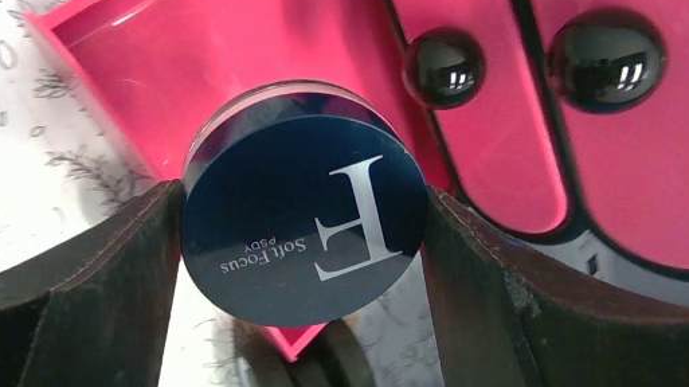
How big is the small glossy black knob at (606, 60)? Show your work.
Physical span ≈ 2.9 cm
Opposite edges: (606, 10), (606, 112)
Span in the image = 112 − 10 = 102 px
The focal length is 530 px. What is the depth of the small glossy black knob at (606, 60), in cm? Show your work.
Distance from the camera = focal length × physical span ÷ span in the image = 530 × 2.9 ÷ 102 = 15.1 cm
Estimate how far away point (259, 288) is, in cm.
13.4
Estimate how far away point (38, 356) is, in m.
0.07
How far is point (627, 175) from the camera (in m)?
0.18
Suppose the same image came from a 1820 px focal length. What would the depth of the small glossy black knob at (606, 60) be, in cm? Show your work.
Distance from the camera = focal length × physical span ÷ span in the image = 1820 × 2.9 ÷ 102 = 51.7 cm
